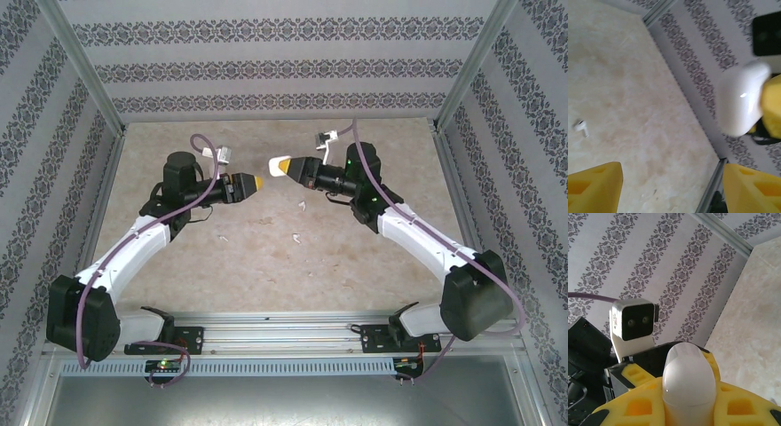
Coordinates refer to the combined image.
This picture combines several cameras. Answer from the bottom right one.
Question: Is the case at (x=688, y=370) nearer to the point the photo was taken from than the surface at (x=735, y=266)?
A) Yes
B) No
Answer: A)

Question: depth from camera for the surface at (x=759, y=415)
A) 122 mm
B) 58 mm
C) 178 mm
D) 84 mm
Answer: B)

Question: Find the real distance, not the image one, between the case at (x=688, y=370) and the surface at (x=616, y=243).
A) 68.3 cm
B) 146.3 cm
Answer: A)

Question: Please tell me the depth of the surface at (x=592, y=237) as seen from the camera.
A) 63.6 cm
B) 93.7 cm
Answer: A)

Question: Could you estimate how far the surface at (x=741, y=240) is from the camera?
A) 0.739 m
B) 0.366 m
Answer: A)

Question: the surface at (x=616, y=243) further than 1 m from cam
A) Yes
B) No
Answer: B)

